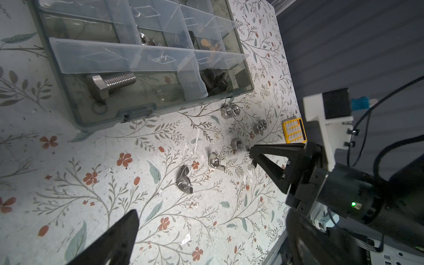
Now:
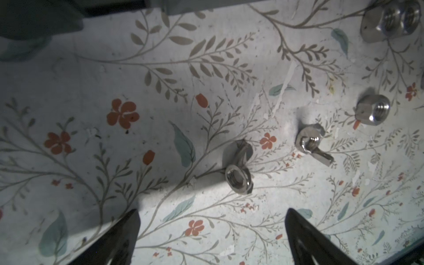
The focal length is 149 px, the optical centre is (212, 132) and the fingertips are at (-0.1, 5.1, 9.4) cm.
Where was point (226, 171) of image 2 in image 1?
[177, 183]
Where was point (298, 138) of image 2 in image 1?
[209, 161]
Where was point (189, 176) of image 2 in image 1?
[158, 188]
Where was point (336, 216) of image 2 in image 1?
[243, 204]
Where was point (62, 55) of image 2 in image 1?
[99, 136]
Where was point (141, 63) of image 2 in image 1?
[133, 136]
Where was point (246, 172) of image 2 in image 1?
[186, 178]
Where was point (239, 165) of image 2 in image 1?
[183, 175]
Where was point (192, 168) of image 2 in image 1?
[160, 184]
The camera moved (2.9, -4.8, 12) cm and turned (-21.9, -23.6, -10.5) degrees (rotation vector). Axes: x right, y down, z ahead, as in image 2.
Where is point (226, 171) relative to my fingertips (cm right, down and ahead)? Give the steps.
Same point in image 1: (177, 183)
Lens distortion: small
Without the rotation = (177, 183) rotated by (21.9, 23.6, 10.5) degrees = (237, 122)
Disparity in y = 122 - 171 = -49 px
Pixels from centre = 122 - 132 = -10 px
Depth = (focal length * move down - pixels from centre * move ahead) / disparity = (149 * (-4.8) - (-10) * 12) / (-49) = (-715.2 - (-120)) / (-49) = -595.2 / (-49) = 12.1 cm
Right of the camera ≈ 1.1 cm
Down from the camera ≈ 3.0 cm
From the fingertips = (right, down, depth) - fingertips = (1.1, 3.0, 12.1) - (-0.1, 5.1, 9.4) = (1.2, -2.1, 2.7) cm
Is that point where the fingertips would close? no
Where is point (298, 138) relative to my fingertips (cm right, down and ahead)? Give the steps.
Same point in image 1: (209, 161)
Lens distortion: small, but non-square pixels can throw off triangulation
Depth by eye ≈ 12.7 cm
Right of the camera = (x - centre x) * depth / focal length = (298 - 212) * 12.7 / 149 = 7.3 cm
Down from the camera = (y - centre y) * depth / focal length = (138 - 132) * 12.7 / 149 = 0.5 cm
From the fingertips = (right, down, depth) - fingertips = (7.3, 0.5, 12.7) - (-0.1, 5.1, 9.4) = (7.4, -4.6, 3.3) cm
Is that point where the fingertips would close? no
